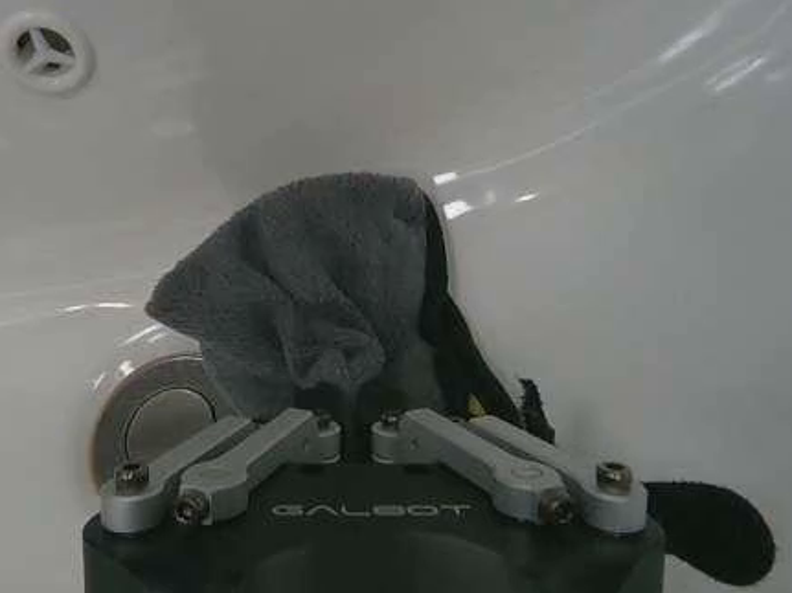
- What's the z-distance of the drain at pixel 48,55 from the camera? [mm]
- 234 mm
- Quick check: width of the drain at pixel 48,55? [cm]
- 3.0 cm
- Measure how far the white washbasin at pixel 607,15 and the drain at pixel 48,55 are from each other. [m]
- 0.181 m
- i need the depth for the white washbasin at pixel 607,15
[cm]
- 22.7 cm
